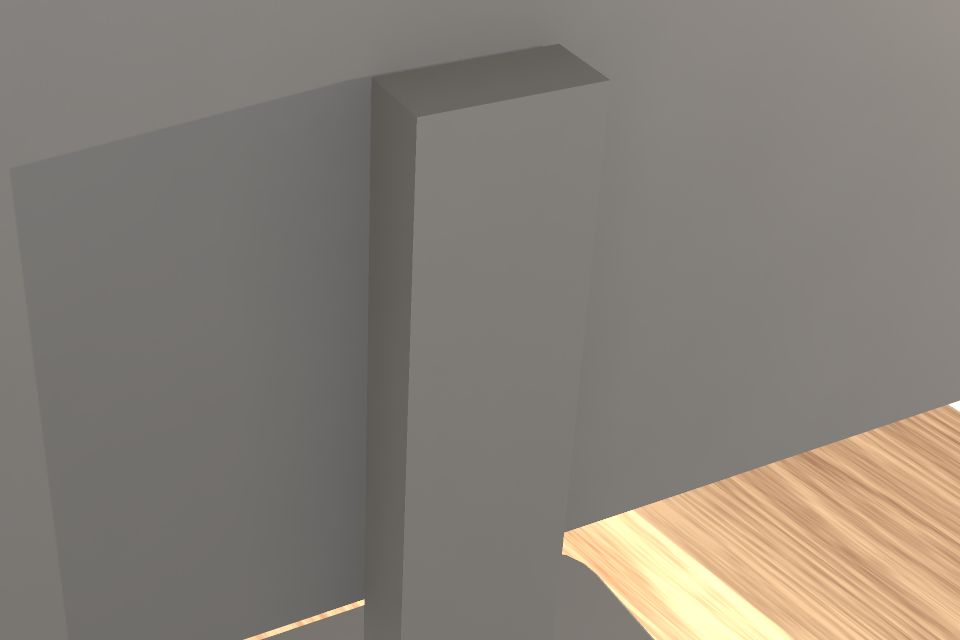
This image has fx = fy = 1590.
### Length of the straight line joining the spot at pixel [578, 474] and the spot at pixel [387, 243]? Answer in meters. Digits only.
0.136

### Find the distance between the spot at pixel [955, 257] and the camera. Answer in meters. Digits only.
0.554

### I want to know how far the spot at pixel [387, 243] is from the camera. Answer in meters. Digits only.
0.411

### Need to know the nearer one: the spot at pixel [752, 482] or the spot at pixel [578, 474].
spot at pixel [578, 474]

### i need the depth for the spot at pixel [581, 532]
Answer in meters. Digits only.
0.683

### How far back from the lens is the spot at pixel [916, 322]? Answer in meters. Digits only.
0.562

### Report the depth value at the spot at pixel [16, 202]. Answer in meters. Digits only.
0.367

